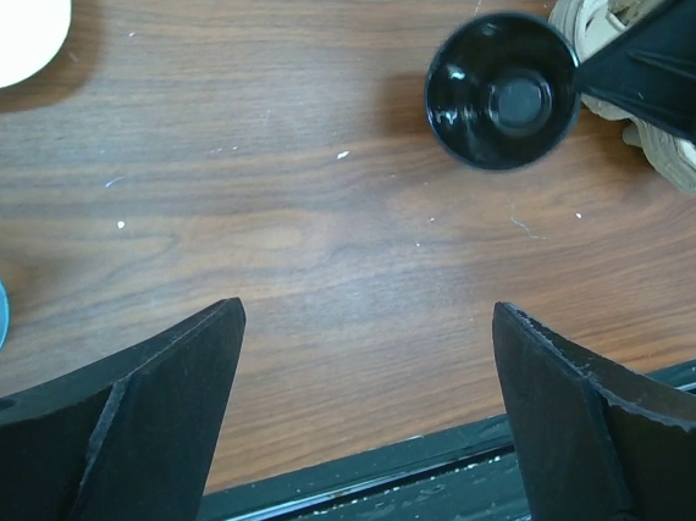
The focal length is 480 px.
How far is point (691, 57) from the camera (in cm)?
19.2
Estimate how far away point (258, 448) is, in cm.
34.1
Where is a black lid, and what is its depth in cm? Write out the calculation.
Pixel: (502, 100)
Edges: (502, 14), (502, 168)
Size in the image = 168 − 14 = 154 px
Real size ≈ 8.5 cm
Distance = focal length × real size ÷ size in the image = 480 × 8.5 ÷ 154 = 26.5 cm
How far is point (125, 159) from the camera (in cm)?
29.6
